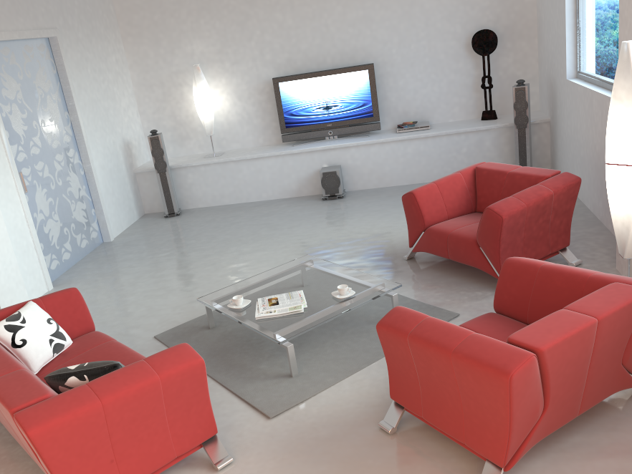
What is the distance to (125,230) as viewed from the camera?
326 inches

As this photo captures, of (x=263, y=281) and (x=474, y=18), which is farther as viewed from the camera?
(x=474, y=18)

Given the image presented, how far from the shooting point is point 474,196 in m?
5.76

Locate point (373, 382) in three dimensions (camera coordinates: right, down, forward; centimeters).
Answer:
(36, 91, 398)

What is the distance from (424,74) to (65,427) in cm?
693

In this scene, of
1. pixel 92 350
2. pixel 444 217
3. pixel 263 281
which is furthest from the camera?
pixel 444 217

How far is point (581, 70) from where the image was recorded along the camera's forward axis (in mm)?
6775

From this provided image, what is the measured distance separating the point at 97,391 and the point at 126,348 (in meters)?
1.10

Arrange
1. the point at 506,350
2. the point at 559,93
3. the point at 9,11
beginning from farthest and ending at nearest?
the point at 559,93, the point at 9,11, the point at 506,350

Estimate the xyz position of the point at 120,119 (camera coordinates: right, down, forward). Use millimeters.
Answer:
(-2637, -1591, 8548)

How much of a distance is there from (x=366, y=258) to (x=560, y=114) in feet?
10.1

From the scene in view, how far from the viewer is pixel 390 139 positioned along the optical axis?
26.9 feet

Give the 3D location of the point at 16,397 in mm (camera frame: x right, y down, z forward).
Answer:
(-1396, 750, 2920)

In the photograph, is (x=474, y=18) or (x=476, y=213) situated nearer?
(x=476, y=213)

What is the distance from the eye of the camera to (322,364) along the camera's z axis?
14.0 ft

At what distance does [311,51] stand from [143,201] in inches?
123

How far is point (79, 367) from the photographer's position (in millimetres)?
3186

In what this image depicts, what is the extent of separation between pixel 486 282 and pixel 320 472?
98.1 inches

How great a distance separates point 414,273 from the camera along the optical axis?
5.54 m

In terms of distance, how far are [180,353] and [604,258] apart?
369cm

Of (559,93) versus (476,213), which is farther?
(559,93)

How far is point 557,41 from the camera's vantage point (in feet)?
23.5

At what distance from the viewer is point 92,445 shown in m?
2.95
